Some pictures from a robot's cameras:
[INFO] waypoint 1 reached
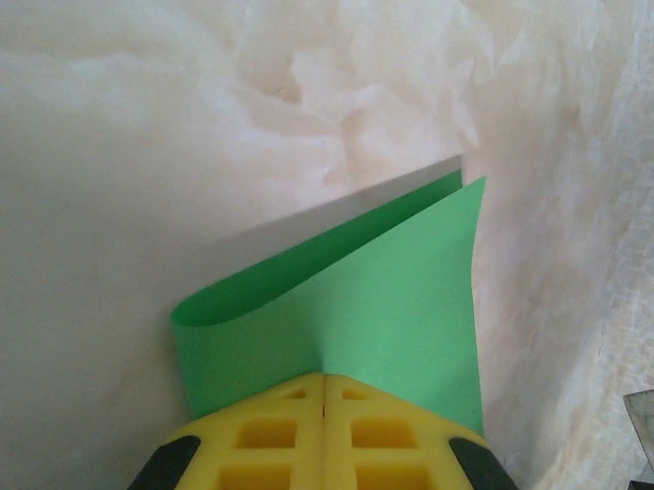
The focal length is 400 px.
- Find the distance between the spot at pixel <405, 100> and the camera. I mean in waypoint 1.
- Around 4.0 inches.
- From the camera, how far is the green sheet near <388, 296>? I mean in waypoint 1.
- Around 4.3 inches.
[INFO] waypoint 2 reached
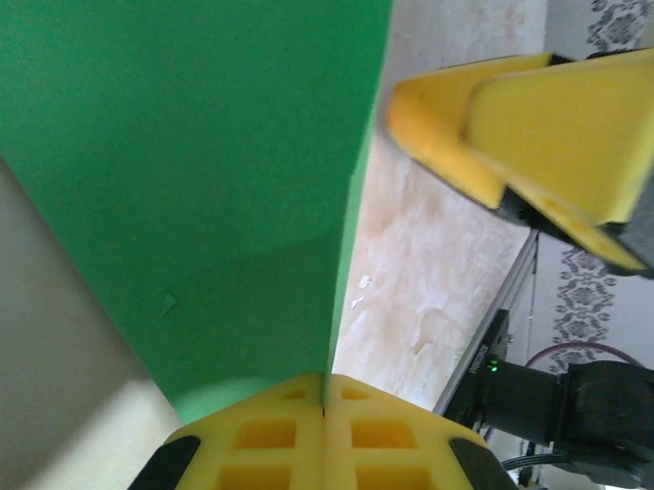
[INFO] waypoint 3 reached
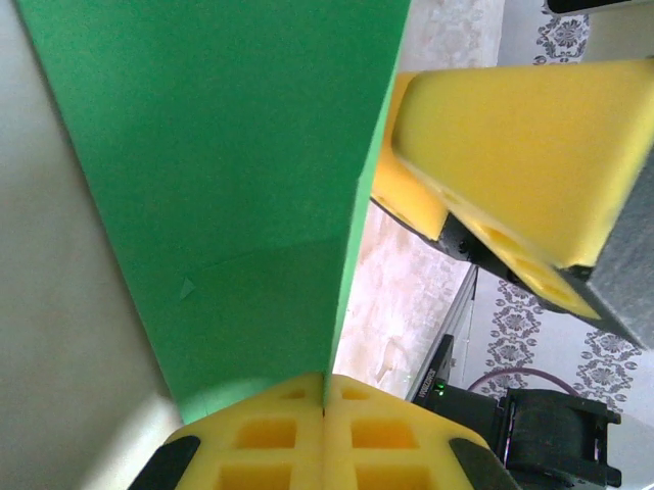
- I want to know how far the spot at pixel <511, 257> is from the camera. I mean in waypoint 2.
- Around 18.0 inches.
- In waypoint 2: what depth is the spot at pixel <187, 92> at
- Around 2.9 inches.
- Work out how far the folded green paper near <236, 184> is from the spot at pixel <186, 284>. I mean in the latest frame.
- Around 0.9 inches.
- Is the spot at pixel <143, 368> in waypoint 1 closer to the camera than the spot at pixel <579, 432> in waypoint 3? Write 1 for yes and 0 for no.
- 1
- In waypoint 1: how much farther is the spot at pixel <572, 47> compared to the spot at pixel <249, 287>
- Around 3.2 inches.
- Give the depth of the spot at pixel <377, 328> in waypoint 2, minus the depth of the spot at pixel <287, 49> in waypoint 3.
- 5.4 inches.
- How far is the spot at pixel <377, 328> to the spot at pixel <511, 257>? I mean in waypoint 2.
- Around 12.7 inches.
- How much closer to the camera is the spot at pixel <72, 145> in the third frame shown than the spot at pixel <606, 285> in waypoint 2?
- 19.9 inches.
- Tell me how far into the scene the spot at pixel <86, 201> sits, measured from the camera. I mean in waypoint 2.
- Around 3.0 inches.
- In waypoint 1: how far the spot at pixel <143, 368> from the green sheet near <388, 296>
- Around 2.5 inches.
